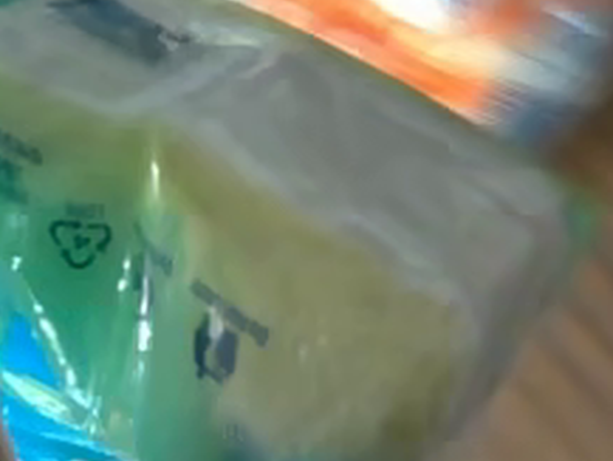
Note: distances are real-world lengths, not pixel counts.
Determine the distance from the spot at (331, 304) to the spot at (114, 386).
2.5 centimeters
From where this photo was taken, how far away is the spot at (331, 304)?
6.2 centimeters
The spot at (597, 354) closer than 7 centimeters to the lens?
no
